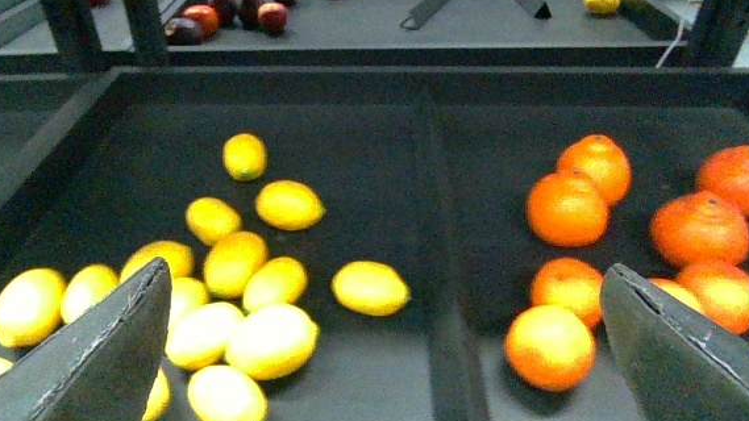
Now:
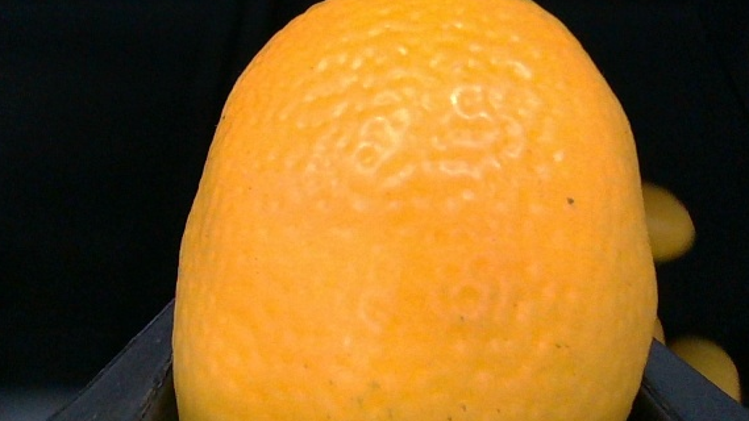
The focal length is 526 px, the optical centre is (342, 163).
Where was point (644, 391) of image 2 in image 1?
on the gripper
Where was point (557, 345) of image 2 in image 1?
moved
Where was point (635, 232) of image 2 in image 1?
moved
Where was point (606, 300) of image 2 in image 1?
moved
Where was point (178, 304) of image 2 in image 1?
on the gripper
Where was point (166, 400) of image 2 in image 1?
on the gripper
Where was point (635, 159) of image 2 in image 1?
moved
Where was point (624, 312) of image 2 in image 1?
moved
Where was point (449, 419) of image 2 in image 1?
out of view
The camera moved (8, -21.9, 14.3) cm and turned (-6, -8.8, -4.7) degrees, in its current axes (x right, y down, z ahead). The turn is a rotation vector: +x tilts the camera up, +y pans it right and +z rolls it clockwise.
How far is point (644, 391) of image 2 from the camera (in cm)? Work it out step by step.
Match in image 1: it moves with the camera, so can't triangulate
Depth ≈ 7.0 cm
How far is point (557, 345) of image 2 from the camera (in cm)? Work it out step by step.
Match in image 1: it moved, so can't triangulate
Depth ≈ 5.8 cm
